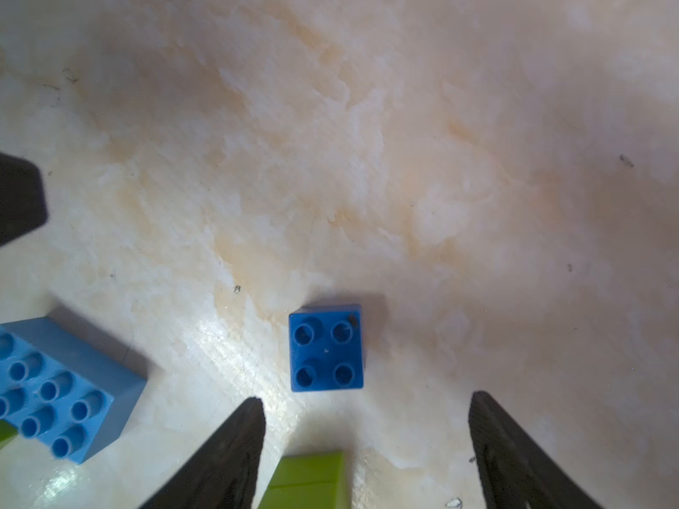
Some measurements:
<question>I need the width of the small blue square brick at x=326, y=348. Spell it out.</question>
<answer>Three centimetres</answer>
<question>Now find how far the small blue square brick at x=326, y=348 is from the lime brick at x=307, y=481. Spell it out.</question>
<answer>Five centimetres</answer>
